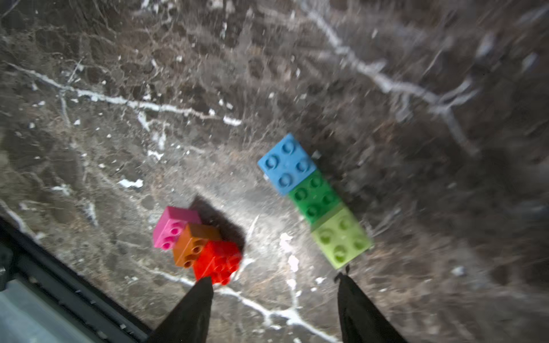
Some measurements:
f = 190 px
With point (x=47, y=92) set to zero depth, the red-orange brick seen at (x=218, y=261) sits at -6 centimetres.
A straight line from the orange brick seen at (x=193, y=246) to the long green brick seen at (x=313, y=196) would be 11 centimetres long.
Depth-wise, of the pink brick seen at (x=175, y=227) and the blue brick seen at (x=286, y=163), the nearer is the blue brick.
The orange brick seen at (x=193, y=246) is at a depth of 17 centimetres.
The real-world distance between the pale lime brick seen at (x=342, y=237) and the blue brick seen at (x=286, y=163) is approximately 6 centimetres.
